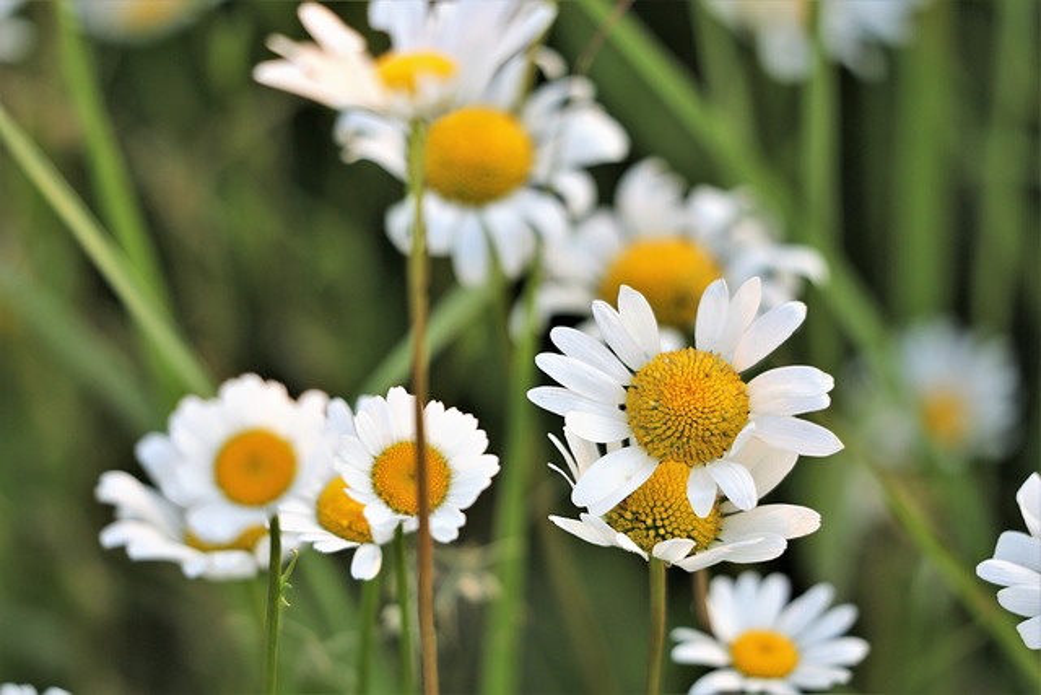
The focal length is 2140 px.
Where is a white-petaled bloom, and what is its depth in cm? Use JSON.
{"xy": [685, 396], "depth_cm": 29.9}
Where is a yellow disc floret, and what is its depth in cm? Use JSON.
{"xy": [687, 406], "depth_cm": 29.9}
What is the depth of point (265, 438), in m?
0.330
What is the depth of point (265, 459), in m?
0.328
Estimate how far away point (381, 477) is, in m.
0.292
